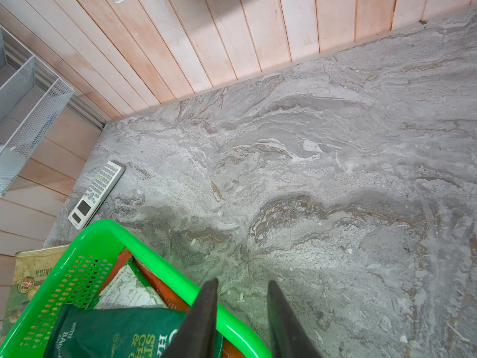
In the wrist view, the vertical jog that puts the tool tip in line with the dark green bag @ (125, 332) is 18.3 cm down.
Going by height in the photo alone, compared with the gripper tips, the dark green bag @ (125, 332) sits lower.
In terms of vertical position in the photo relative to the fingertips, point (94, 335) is further down.
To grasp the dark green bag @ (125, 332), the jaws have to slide left.
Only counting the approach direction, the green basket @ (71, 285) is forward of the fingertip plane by 14.9 cm.
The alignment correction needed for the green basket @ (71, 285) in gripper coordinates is 27.5 cm to the left and 20.1 cm down.
